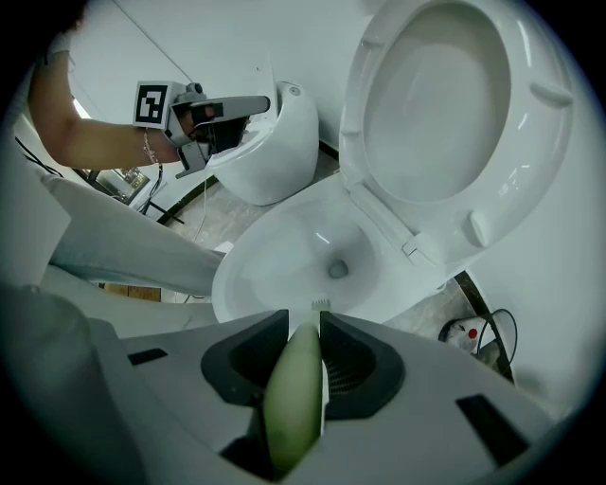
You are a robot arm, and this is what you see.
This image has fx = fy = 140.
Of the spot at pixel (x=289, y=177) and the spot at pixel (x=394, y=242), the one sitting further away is the spot at pixel (x=289, y=177).
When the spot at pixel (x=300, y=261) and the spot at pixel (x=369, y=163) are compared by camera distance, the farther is the spot at pixel (x=300, y=261).
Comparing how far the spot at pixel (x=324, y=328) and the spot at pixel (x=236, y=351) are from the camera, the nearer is the spot at pixel (x=236, y=351).
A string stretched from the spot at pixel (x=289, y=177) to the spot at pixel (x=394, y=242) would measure seventy-one centimetres.
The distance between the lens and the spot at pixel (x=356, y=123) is twenty-three centimetres.
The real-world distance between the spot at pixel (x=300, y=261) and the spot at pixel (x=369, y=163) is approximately thirty-four centimetres.
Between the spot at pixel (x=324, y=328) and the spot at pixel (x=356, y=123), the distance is thirty-four centimetres.
